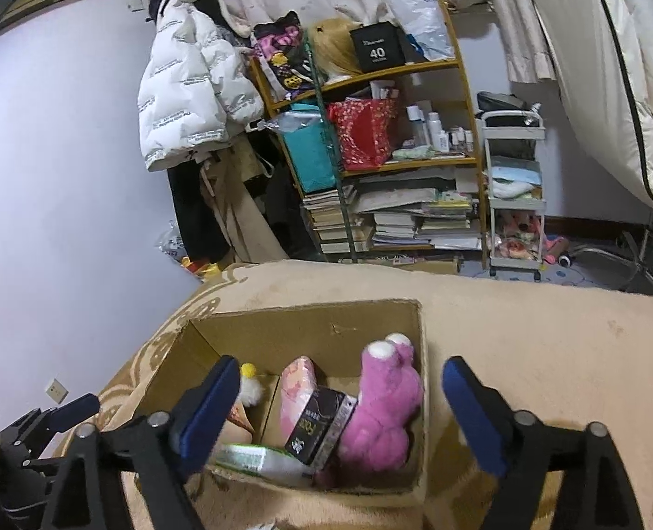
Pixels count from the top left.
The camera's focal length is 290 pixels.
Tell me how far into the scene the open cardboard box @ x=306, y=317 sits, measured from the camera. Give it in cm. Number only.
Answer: 25.0
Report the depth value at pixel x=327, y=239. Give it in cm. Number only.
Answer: 117.5
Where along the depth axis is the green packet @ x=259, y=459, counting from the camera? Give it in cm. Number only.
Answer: 16.9
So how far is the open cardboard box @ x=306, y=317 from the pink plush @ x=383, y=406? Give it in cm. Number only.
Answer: 10.3
